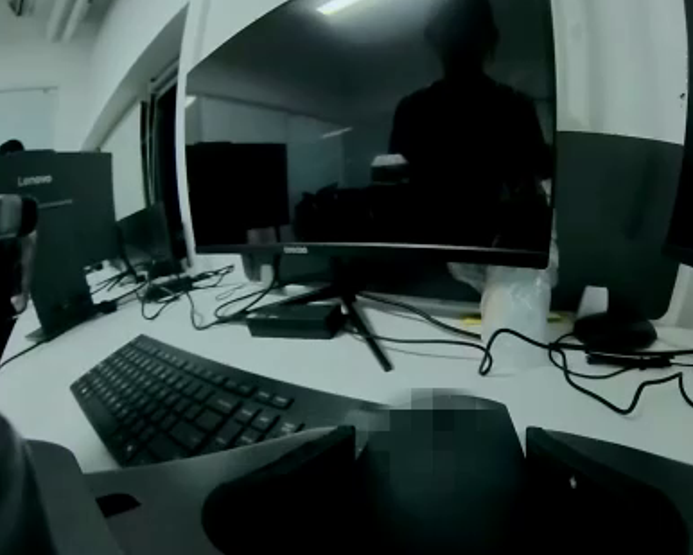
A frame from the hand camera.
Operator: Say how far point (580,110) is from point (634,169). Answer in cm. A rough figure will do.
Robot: Approx. 13 cm.
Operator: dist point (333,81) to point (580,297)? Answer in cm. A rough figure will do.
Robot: Approx. 41 cm.
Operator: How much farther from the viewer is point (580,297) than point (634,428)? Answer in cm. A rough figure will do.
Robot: Approx. 15 cm.
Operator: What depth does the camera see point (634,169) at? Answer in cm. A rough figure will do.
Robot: Approx. 19 cm.
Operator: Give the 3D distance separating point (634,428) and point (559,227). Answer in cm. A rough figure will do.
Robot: Approx. 25 cm.
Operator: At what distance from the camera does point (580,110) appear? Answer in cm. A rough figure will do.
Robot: Approx. 25 cm.
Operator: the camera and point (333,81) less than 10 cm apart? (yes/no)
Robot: No.
